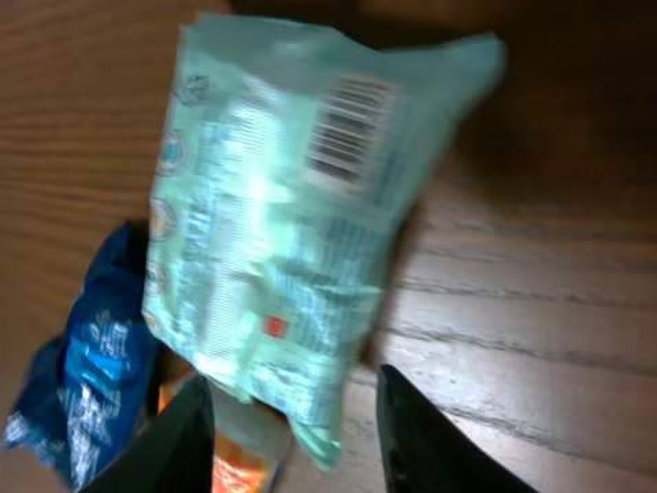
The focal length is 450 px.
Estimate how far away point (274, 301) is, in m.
0.120
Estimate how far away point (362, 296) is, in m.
0.112
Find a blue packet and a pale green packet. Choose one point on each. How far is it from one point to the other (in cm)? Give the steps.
Blue packet: pixel (71, 422), depth ≈ 18.4 cm
Pale green packet: pixel (315, 118), depth ≈ 10.1 cm
Gap across the image ≈ 14.0 cm
Depth gap = 18.4 - 10.1 = 8.3 cm
Total distance = √(gap across the image² + depth gap²) = √(14.0² + 8.3²) = 16.3 cm
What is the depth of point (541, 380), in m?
0.122
